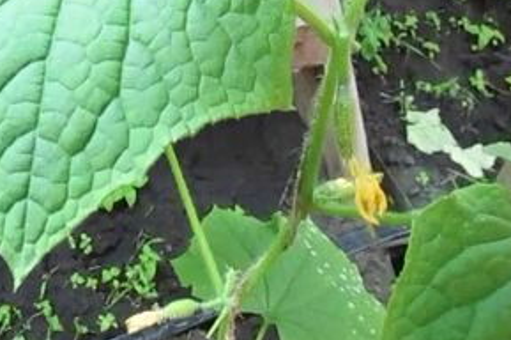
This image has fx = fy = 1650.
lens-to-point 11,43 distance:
0.727 m
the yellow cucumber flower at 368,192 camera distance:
0.819 m
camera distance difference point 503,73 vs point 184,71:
0.781 m
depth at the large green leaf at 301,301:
1.039 m
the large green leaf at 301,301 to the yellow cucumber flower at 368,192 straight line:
0.231 m
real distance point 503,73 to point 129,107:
0.848 m
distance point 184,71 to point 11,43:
0.078 m
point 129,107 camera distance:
0.716 m
